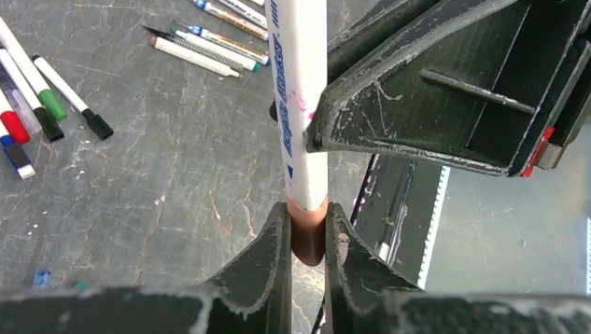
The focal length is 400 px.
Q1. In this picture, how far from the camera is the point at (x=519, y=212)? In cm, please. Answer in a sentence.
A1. The point at (x=519, y=212) lies at roughly 65.7 cm from the camera.

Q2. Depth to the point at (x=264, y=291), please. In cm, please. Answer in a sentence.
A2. The point at (x=264, y=291) sits 7.3 cm from the camera.

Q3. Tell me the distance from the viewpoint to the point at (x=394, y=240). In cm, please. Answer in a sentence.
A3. Looking through the camera, the point at (x=394, y=240) is about 52.7 cm away.

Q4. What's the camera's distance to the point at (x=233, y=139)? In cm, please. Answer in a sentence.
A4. Seen from the camera, the point at (x=233, y=139) lies at a depth of 47.5 cm.

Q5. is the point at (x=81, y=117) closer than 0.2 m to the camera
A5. no

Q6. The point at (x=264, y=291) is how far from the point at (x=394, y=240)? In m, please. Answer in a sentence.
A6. A straight line from the point at (x=394, y=240) to the point at (x=264, y=291) would be 0.480 m long.

